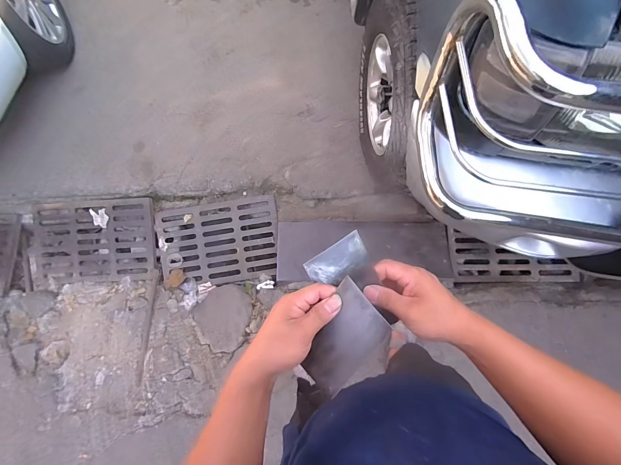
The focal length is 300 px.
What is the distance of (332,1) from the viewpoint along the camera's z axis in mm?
1901

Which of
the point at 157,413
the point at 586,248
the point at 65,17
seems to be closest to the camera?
the point at 586,248

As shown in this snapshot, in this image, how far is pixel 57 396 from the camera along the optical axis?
50.32 inches

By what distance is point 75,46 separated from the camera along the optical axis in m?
1.699

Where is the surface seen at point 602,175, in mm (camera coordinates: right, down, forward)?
(637, -125, 656)

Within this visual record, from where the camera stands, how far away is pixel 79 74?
1.641 meters

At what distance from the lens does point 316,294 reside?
345mm

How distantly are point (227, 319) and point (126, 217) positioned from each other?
74.5cm

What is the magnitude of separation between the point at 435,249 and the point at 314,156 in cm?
78.7

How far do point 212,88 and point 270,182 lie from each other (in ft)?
2.172

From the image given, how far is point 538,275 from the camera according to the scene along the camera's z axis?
4.858ft

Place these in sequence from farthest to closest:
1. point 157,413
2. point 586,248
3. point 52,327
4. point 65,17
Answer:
point 65,17, point 52,327, point 157,413, point 586,248

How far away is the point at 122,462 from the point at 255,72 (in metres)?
1.981

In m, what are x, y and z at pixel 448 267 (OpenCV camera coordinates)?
(0.668, 0.169, 1.453)

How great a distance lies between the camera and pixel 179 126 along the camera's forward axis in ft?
5.336

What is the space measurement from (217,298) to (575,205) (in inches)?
53.32

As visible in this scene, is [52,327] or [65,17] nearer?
[52,327]

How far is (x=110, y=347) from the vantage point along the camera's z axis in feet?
4.562

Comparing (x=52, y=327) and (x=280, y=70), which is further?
(x=280, y=70)

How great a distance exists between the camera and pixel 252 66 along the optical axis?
1.756 metres

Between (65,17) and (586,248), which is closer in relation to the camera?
(586,248)

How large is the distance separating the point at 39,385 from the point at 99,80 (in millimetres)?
1550

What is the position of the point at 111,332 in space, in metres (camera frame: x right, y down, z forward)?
(-0.941, 0.474, 1.420)
